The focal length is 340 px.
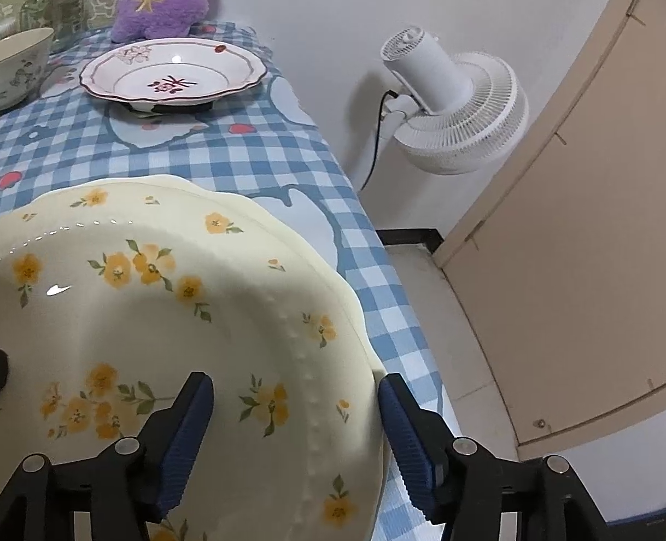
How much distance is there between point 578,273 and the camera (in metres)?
0.806

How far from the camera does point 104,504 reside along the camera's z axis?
4.5cm

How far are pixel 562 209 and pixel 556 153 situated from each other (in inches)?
6.66

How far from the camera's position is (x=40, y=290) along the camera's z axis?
10.5 centimetres

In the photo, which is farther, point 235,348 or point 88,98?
point 88,98

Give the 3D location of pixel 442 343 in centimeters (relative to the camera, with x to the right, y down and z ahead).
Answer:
(39.0, 25.3, 113.2)

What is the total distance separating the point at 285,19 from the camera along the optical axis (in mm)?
481

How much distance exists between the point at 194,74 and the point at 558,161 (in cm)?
98.4

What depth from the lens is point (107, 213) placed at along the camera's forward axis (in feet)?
0.404

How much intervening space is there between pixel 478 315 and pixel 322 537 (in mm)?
1235

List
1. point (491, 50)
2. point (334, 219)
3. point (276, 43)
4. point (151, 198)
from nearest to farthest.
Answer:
point (151, 198), point (334, 219), point (276, 43), point (491, 50)

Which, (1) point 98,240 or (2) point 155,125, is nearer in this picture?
(1) point 98,240

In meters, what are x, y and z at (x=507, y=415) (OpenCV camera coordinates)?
(0.669, 0.518, 1.054)

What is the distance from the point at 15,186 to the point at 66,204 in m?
0.112

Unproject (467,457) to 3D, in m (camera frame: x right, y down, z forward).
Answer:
(0.035, 0.046, 0.070)

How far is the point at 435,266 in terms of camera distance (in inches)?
52.83

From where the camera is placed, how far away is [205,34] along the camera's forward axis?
38.6 centimetres

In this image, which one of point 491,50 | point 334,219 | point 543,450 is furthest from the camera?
point 543,450

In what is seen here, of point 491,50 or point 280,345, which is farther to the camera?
point 491,50

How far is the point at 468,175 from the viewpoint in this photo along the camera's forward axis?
1068 millimetres

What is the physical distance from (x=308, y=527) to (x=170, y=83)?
35.6 centimetres

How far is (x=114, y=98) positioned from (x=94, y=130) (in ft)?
0.122

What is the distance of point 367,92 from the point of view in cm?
68.4
